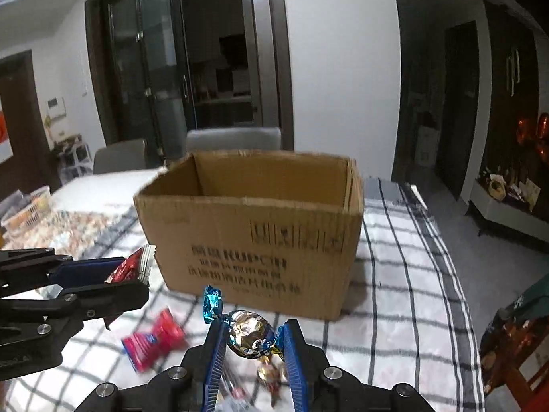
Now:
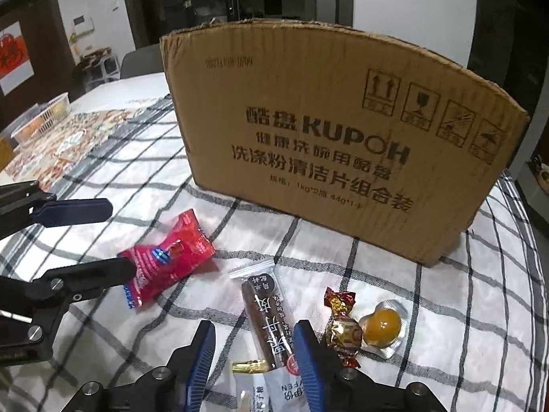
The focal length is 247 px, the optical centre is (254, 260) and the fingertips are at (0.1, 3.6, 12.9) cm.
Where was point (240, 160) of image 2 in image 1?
[194, 275]
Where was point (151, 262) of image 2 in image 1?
[146, 343]
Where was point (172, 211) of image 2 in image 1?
[154, 309]
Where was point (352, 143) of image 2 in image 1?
[253, 262]
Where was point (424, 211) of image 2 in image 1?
[310, 291]
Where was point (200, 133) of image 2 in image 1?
[166, 259]
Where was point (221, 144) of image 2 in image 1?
[180, 265]
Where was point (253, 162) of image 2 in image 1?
[201, 276]
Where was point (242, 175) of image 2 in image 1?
[196, 283]
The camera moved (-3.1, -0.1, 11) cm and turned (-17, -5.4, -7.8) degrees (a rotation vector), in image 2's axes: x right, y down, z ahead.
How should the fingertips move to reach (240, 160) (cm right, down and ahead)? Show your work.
In image 1: (194, 275)
Lens distortion: too large to triangulate
Depth ~ 17.9 cm
Right of the camera ~ -1.1 cm
Down from the camera ~ -7.7 cm
Offset = (right, down, depth) - fingertips = (-1.1, -7.7, 17.9) - (0.1, 3.6, 12.9) = (-1.2, -11.3, 5.0) cm
Between the fingers? no
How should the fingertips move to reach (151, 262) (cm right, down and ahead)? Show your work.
In image 1: (146, 343)
Lens distortion: too large to triangulate
Depth ~ 16.4 cm
Right of the camera ~ -7.2 cm
Down from the camera ~ 0.1 cm
Offset = (right, down, depth) - fingertips = (-7.2, 0.1, 16.4) - (0.1, 3.6, 12.9) = (-7.3, -3.5, 3.5) cm
Between the fingers? no
